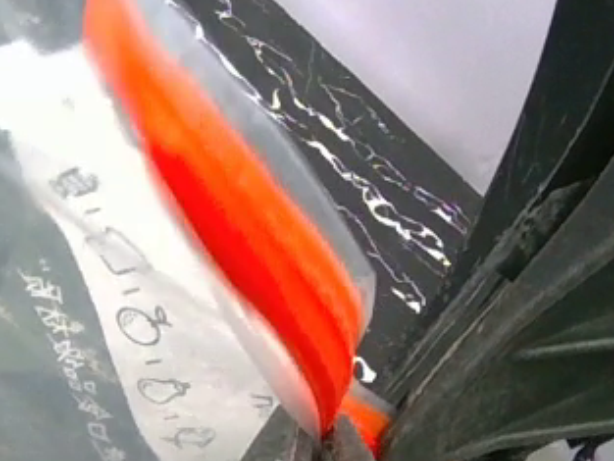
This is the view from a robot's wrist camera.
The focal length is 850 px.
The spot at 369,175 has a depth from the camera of 0.663 m.
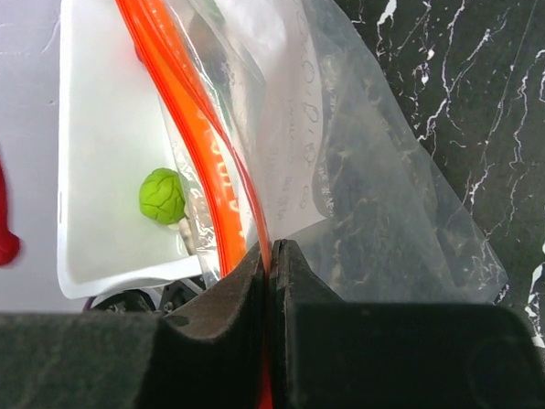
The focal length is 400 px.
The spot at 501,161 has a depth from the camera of 0.290 m.
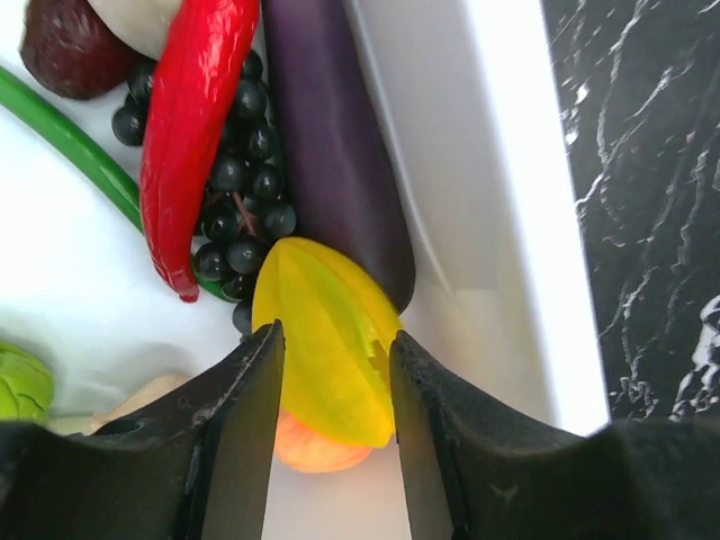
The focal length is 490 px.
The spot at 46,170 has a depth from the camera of 0.235 m.
